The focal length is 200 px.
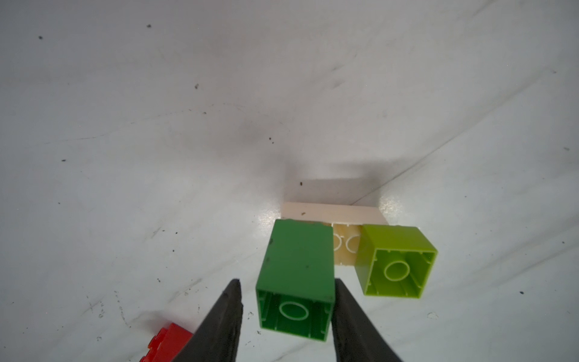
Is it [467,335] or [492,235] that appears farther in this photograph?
[467,335]

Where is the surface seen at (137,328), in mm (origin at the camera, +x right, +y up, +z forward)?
(-142, -136, 194)

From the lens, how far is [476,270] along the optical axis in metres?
0.15

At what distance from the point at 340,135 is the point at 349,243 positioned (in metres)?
0.06

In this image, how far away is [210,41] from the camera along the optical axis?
0.348 ft

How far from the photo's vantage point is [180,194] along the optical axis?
0.14 meters

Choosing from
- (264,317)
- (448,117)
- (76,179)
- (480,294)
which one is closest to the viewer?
(264,317)

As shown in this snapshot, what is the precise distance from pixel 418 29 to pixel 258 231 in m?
0.14

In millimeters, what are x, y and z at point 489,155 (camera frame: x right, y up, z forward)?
(123, 12, 123)

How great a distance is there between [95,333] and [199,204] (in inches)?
7.39

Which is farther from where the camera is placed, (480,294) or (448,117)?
(480,294)

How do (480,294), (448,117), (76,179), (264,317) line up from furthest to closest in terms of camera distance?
(480,294) > (76,179) > (448,117) > (264,317)

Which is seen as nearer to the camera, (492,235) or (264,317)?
(264,317)

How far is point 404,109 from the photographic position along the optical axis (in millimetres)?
115

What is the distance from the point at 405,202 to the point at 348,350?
9.5cm

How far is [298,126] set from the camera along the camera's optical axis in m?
0.12

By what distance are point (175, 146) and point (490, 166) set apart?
7.72 inches

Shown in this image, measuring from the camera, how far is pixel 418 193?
0.13m

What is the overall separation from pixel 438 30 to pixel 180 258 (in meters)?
0.21

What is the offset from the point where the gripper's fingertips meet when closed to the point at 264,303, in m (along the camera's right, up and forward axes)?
(-0.010, -0.004, -0.002)

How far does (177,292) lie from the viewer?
17.4cm

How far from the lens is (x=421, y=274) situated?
0.10m

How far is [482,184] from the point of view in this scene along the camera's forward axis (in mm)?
130

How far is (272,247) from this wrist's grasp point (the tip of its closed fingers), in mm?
20

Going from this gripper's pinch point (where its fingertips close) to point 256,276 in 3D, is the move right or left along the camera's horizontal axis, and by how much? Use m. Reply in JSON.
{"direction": "left", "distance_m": 0.025}

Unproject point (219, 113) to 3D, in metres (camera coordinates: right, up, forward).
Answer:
(-0.040, 0.035, 0.119)

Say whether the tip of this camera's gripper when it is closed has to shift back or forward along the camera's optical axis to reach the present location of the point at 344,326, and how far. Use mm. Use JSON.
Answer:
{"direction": "back", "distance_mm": 21}
